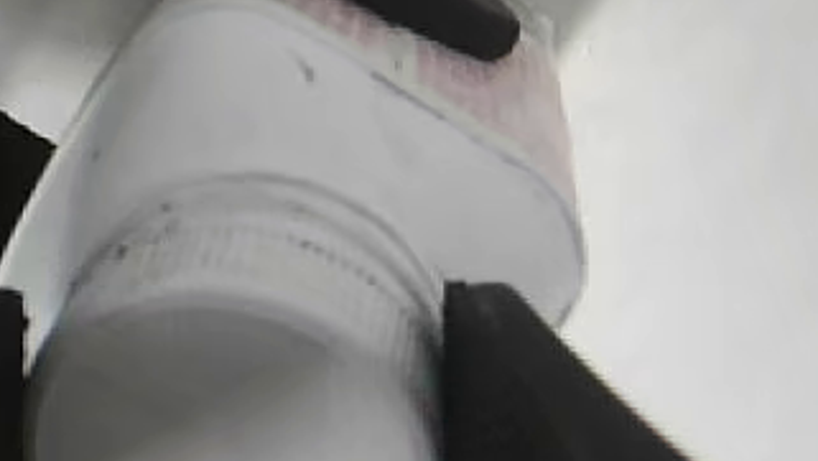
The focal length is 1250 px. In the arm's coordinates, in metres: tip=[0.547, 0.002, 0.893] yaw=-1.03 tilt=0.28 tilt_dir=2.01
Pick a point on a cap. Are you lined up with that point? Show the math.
Cap: pixel (230, 446)
Going straight down, the gripper lands at: (238, 378)
Error right in the picture ≈ 0.003 m
Error up in the picture ≈ 0.003 m
Picture right, in the arm's axes = (cos(yaw), sin(yaw)) = (cos(-1.03), sin(-1.03)) = (0.515, -0.857)
Picture up, in the arm's axes = (-sin(yaw), cos(yaw)) = (0.857, 0.515)
Move = error right * picture right + error up * picture up = 0.003 * (0.515, -0.857) + 0.003 * (0.857, 0.515) = (0.004, -0.001) m
Target = tip + move = (0.547, 0.002) + (0.004, -0.001) = (0.551, 0.001) m
Distance to move = sqrt(0.004^2 + (-0.001)^2) = 0.004 m
Lined up (within 0.02 m)? 0.004 < 0.02, so yes
